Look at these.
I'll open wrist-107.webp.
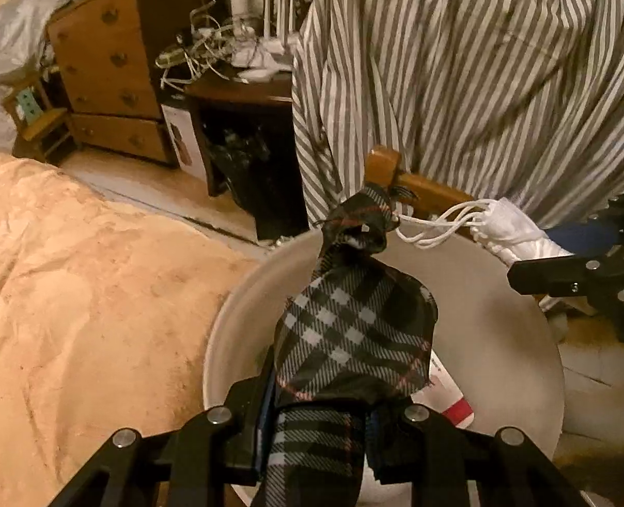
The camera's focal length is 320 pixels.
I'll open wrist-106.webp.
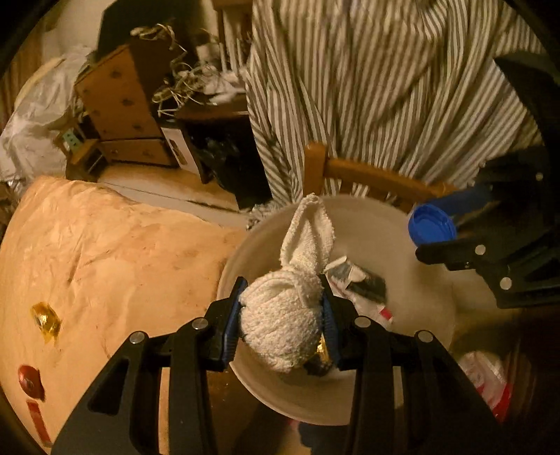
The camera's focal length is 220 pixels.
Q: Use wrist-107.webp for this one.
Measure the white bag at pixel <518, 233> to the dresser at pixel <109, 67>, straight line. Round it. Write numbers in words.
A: one hundred thirty-nine centimetres
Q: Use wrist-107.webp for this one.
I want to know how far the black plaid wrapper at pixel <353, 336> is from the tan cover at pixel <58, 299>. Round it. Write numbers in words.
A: twenty-nine centimetres
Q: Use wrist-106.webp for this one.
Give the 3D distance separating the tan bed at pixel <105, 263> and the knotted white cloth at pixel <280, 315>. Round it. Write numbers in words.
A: thirty-one centimetres
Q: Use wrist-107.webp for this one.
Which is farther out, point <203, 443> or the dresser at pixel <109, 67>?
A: the dresser at pixel <109, 67>
